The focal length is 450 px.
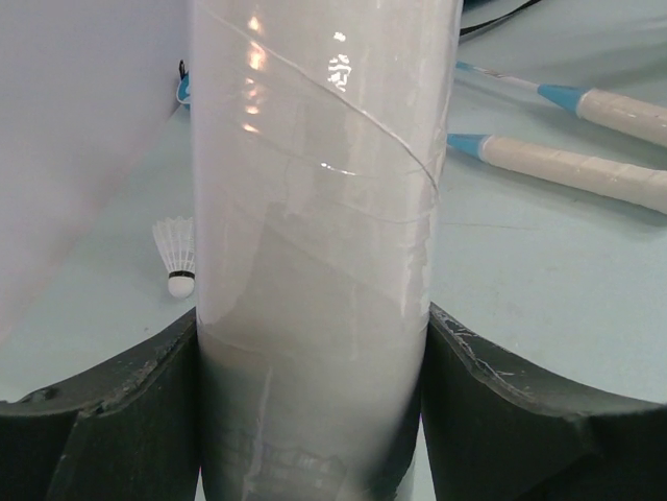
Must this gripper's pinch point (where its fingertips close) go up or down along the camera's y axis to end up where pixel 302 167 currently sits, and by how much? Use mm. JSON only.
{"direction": "up", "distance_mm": 33}

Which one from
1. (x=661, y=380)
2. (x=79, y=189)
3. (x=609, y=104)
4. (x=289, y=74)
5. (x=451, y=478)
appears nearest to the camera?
(x=289, y=74)

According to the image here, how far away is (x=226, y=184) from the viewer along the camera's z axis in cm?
8.6

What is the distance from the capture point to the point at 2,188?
1.903 ft

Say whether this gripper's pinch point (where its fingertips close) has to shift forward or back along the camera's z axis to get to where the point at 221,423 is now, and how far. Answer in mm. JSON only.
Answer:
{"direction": "back", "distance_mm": 47}

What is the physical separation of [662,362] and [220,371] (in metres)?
0.28

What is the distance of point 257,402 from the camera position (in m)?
0.10

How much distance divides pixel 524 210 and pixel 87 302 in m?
0.50

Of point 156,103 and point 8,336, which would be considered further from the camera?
point 156,103

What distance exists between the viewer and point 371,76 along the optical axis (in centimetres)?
7.8

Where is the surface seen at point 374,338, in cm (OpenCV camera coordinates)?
(0.8, 1.8, 9.3)

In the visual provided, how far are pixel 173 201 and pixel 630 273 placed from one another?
1.699 feet

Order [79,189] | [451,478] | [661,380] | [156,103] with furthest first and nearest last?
[156,103] > [79,189] > [661,380] > [451,478]

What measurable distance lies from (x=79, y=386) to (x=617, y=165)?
367 millimetres

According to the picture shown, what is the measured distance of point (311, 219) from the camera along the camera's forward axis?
8.3 cm

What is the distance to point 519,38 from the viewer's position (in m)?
0.50

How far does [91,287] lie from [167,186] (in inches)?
6.74

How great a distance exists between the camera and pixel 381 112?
0.266 ft

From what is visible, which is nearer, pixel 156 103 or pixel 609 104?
pixel 609 104

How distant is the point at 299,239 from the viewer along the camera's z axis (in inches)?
3.32

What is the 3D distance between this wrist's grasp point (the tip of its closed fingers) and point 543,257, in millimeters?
245

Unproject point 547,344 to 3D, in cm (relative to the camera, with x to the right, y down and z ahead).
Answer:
(14.0, 6.2, 29.5)

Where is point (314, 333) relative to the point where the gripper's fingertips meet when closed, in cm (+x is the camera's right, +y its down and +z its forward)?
(0.1, -0.2, -6.0)

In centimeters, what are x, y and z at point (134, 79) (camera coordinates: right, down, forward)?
(-33.1, -28.3, 73.6)

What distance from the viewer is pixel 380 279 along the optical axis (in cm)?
9.0

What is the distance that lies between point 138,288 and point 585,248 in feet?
1.49

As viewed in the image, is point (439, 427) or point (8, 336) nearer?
point (439, 427)
